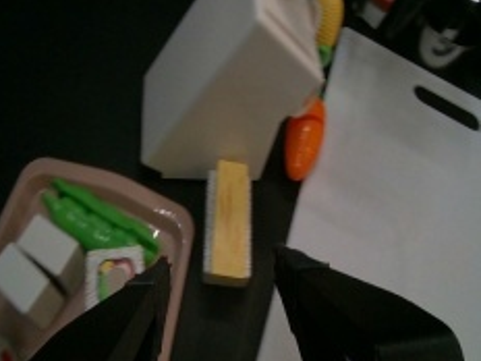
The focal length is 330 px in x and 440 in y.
the yellow wooden block near 228,220 width estimate - 1.4 in
camera-to-yellow wooden block near 228,220 distance - 10.4 in
Distance (the pink oval tray near 0,216, the yellow wooden block near 228,220) - 7.1 in
